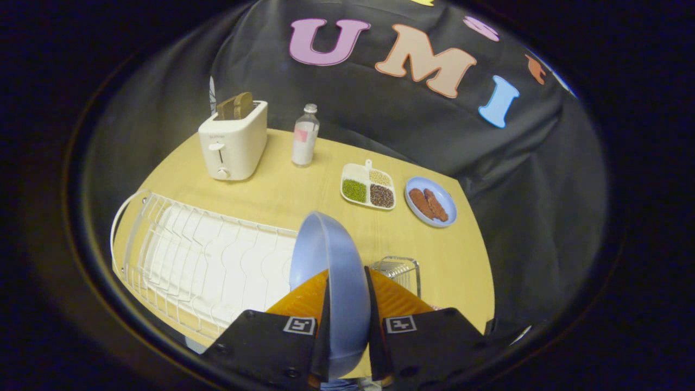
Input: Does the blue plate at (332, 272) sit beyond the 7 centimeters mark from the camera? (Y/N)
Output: Y.
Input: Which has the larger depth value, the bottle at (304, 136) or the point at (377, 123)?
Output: The point at (377, 123).
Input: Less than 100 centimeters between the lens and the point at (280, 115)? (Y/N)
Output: Y.
